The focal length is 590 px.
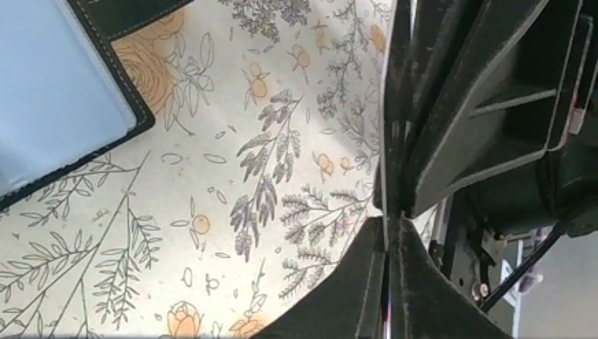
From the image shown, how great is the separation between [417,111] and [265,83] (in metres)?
0.188

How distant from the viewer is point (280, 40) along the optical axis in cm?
36.2

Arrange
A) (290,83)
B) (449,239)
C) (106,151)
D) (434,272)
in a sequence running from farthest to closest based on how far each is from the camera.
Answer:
1. (449,239)
2. (290,83)
3. (106,151)
4. (434,272)

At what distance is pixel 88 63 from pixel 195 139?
0.061m

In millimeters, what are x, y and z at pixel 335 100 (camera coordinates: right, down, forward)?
(25, -45, 386)

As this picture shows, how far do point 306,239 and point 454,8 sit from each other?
18.8 centimetres

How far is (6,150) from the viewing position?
0.235 metres

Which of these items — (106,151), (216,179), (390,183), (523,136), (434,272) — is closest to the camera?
(434,272)

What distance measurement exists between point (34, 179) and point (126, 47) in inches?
3.12

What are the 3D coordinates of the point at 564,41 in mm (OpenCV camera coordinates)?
(90, -43, 188)

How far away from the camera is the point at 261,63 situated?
345mm

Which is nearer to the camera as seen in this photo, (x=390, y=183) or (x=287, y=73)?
(x=390, y=183)

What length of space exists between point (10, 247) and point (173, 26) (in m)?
0.131

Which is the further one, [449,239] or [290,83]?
[449,239]

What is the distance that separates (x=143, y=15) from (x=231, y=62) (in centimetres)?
6.1

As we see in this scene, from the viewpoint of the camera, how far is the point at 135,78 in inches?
11.22

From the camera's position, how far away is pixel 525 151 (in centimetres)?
19.9

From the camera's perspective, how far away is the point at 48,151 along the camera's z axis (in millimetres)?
245

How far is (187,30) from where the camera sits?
31.3 centimetres

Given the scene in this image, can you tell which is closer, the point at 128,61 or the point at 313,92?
the point at 128,61

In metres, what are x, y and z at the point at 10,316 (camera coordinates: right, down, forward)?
(-0.099, 0.051, 0.226)

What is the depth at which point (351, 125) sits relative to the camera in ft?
1.286

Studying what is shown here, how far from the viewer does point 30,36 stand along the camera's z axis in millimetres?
249
